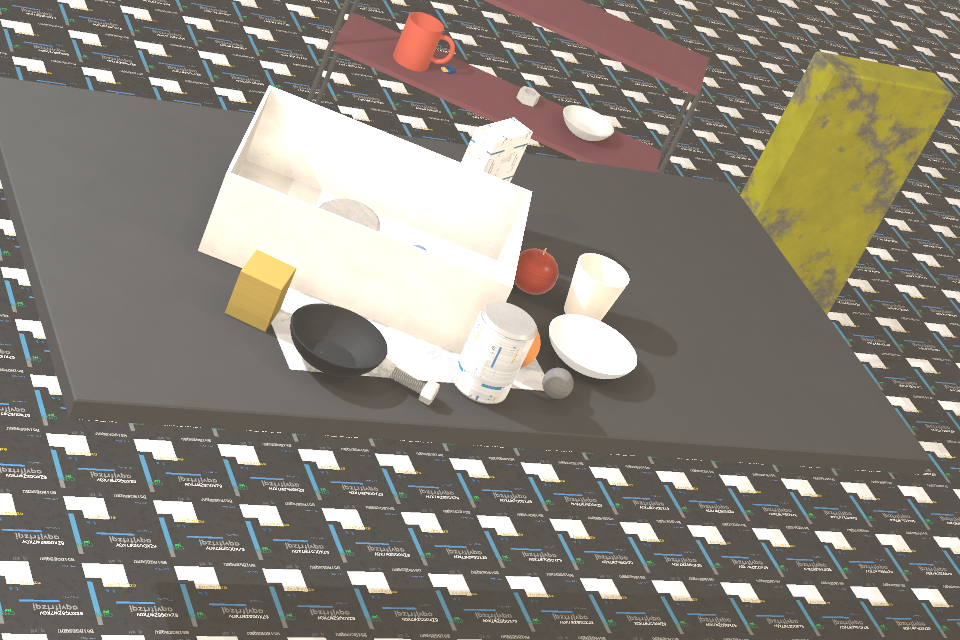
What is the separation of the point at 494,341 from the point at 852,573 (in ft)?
5.804

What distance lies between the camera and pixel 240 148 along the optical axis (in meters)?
2.574

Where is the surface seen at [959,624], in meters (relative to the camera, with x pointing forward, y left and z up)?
(4.032, -0.942, -0.598)

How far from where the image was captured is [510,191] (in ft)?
9.090

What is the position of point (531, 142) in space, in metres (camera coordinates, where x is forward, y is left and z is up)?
(5.016, -0.126, 0.434)

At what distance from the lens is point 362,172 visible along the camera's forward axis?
9.127ft

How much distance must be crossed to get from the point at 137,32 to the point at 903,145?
1829 mm

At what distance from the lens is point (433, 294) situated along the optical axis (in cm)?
256.9

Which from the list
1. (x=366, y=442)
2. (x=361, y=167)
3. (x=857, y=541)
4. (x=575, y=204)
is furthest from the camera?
(x=857, y=541)

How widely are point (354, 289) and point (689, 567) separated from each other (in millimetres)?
1472

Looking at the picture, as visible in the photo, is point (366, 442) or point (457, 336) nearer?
point (457, 336)

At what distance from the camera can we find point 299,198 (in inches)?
108.83

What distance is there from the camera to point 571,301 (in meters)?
2.774

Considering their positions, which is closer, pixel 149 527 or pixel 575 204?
pixel 575 204

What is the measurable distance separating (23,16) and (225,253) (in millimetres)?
2204

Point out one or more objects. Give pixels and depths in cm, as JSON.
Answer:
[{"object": "ball", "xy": [557, 383], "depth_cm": 258.4}, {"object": "block", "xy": [260, 290], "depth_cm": 246.1}]

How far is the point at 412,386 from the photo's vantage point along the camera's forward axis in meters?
2.492

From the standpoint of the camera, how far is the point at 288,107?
274.4cm
